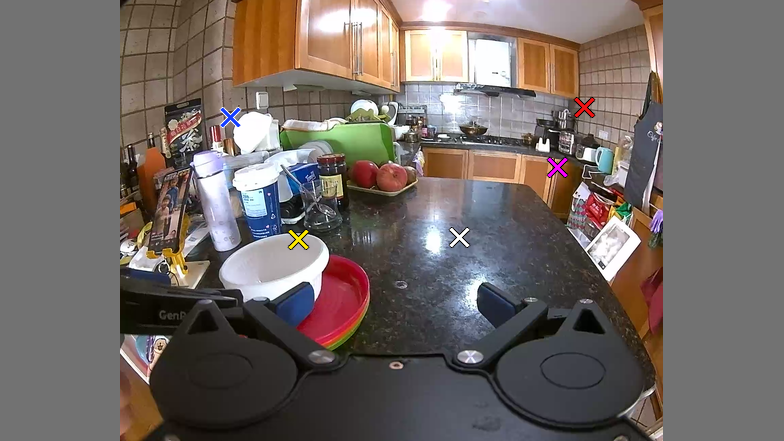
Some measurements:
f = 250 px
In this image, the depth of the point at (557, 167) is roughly 2.38 m.
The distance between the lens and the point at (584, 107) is 2.12 m.
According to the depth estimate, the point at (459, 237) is 0.46 m from the camera.
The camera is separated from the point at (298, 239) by 0.30 m.
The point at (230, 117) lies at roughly 0.82 m from the camera.
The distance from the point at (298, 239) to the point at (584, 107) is 3.23 m.
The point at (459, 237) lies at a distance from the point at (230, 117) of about 1.01 m.
